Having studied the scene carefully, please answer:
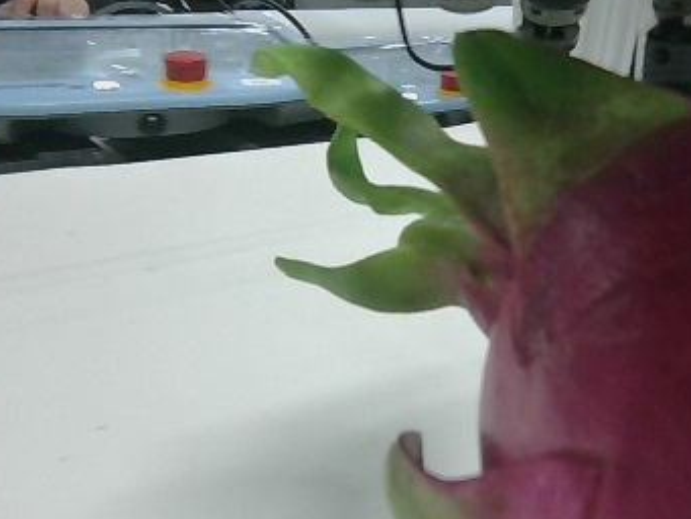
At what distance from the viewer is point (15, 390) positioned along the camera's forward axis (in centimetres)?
36.5

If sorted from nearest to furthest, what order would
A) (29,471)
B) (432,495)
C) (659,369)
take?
(659,369) → (432,495) → (29,471)

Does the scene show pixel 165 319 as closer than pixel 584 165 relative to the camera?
No

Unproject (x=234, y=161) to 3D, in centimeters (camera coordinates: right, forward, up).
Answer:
(-6.4, 55.2, 5.7)

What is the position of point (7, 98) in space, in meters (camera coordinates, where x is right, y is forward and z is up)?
(-0.194, 0.565, 0.094)

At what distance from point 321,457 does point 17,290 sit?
147 mm

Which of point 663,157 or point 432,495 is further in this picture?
point 432,495

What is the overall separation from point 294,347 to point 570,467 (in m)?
0.318

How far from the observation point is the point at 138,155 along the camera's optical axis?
59.1cm

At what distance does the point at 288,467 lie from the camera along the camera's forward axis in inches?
14.34

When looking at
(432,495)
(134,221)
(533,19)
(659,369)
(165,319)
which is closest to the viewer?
(659,369)

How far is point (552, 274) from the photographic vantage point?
4.74 inches

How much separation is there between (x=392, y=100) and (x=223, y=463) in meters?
0.203

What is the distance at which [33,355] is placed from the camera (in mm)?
382

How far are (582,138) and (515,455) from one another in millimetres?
44

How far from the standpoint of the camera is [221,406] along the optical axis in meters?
0.383

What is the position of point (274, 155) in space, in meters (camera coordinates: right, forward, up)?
(-0.042, 0.573, 0.063)

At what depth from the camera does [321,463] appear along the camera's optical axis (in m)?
0.369

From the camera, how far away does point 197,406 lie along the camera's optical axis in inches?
14.96

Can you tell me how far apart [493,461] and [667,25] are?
0.335 ft

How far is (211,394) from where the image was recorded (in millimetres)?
387

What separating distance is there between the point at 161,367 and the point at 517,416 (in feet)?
0.948

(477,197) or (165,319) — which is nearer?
(477,197)
